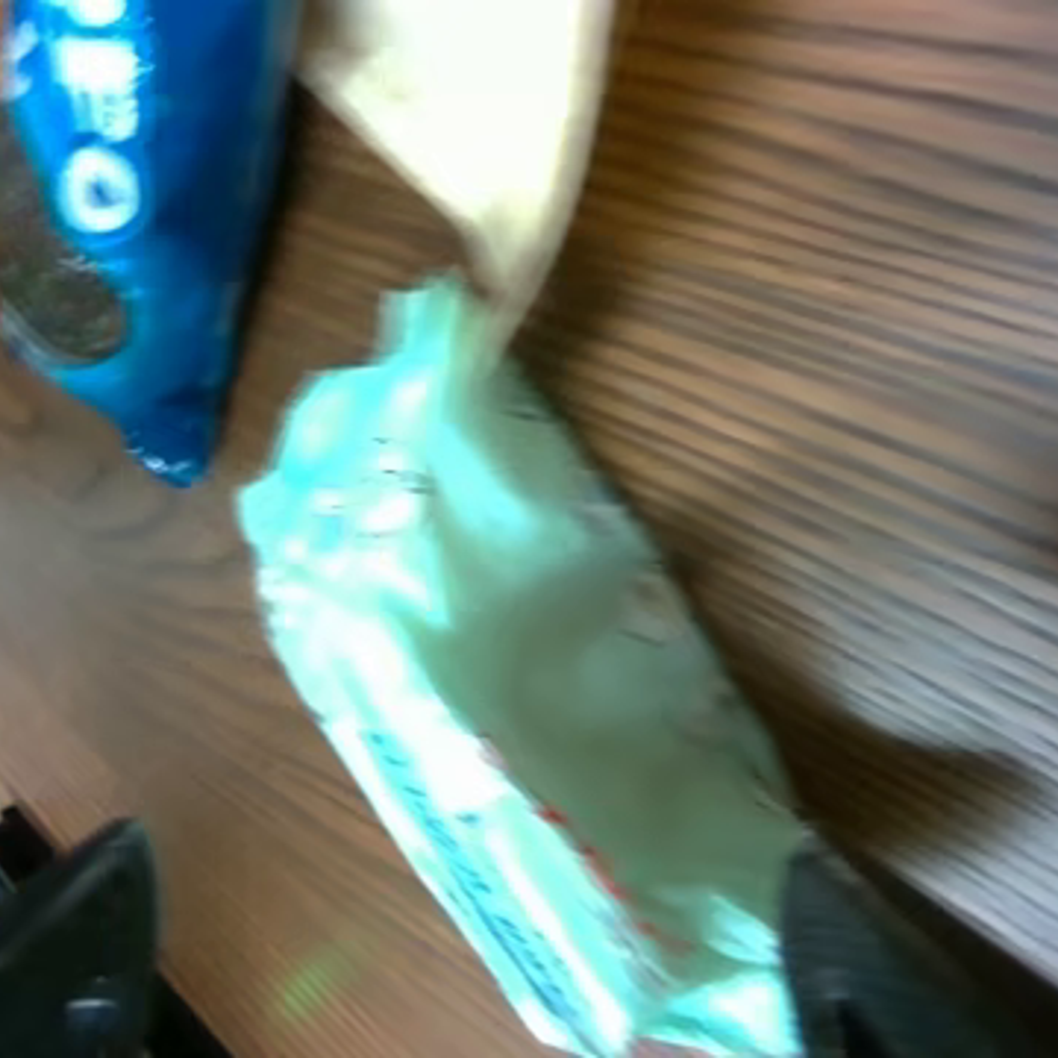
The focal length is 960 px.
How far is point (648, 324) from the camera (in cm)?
13.9
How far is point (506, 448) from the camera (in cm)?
12.9
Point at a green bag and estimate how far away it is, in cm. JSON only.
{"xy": [536, 718], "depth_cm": 12.3}
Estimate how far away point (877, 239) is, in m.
0.114
